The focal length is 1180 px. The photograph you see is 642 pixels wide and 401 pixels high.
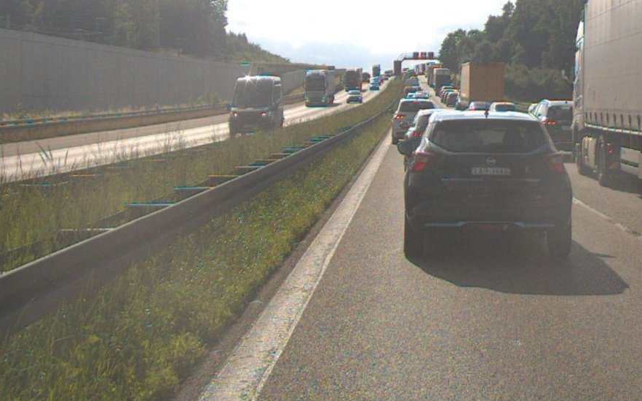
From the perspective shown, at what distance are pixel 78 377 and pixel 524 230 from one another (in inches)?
266

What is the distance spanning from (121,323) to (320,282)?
3.71m

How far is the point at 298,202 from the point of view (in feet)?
53.0

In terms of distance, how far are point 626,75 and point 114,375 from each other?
1587cm

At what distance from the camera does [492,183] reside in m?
11.7

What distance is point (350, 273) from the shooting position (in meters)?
11.0

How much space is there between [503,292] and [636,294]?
1.12m

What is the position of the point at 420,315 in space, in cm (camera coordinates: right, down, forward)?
(74, 81, 879)

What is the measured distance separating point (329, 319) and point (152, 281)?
4.75 feet

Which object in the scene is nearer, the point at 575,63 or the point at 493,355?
the point at 493,355

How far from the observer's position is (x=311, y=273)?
11033mm

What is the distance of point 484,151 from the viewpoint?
11509 mm

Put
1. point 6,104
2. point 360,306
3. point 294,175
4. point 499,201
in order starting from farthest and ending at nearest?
1. point 6,104
2. point 294,175
3. point 499,201
4. point 360,306

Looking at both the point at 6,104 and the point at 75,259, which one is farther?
the point at 6,104

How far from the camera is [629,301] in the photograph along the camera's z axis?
9.29 meters

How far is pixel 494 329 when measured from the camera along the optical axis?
8.20m

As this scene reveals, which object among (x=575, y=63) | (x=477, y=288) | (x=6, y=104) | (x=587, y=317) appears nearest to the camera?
(x=587, y=317)

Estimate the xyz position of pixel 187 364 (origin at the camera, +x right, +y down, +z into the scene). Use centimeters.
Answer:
(-75, 89, 703)

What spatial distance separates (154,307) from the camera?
23.9 ft

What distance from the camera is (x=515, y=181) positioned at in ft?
38.3

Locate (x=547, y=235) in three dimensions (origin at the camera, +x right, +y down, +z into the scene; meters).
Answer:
(2.30, 0.34, 11.91)

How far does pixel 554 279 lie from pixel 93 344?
582 centimetres

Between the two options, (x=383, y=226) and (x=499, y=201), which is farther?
(x=383, y=226)
